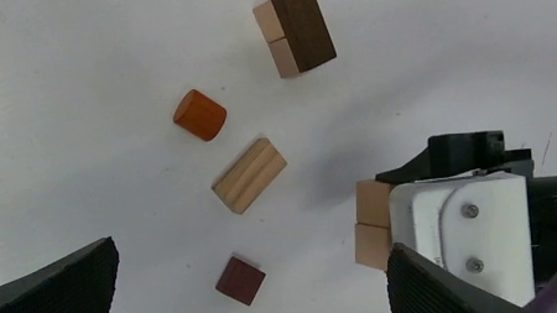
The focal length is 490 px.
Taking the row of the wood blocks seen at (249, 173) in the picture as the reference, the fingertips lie below it.
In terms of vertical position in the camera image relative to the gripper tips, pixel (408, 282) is further down.
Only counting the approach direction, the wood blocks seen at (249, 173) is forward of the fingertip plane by 18 centimetres.
